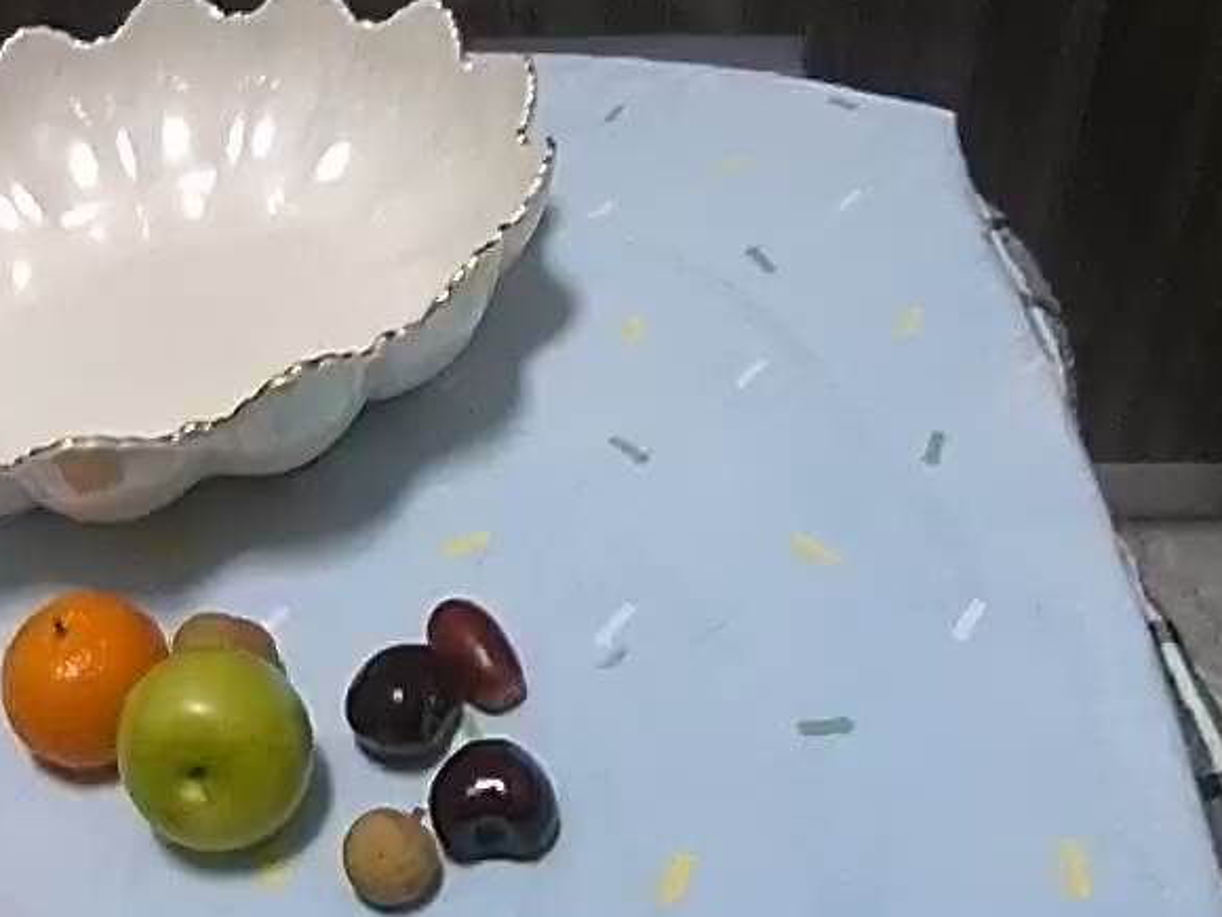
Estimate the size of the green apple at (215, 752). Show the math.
Real size ≈ 4.7 cm
Edge pixels: (215, 648), (215, 852)
Size in the image = 852 - 648 = 204 px
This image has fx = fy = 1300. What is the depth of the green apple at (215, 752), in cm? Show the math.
Distance from the camera = focal length × real size / size in the image = 1300 × 4.7 / 204 = 30.0 cm
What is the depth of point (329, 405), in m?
0.34
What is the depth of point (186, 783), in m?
0.28
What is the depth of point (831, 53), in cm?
70.6
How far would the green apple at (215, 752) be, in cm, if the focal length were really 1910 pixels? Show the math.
Distance from the camera = focal length × real size / size in the image = 1910 × 4.7 / 204 = 44.0 cm
